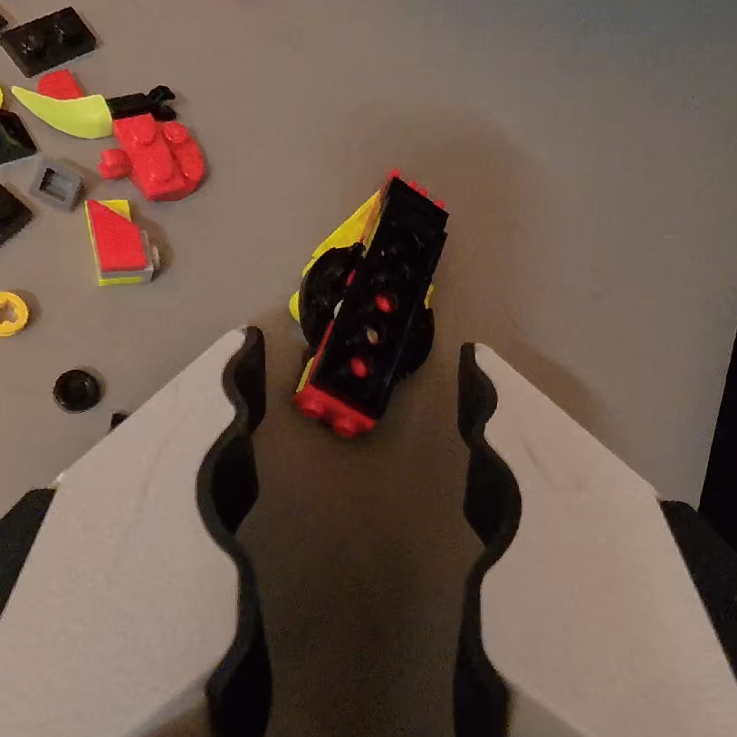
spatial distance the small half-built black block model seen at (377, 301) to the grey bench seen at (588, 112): 11 cm
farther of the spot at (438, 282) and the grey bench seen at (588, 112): the grey bench seen at (588, 112)
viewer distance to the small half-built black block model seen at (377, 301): 15 cm
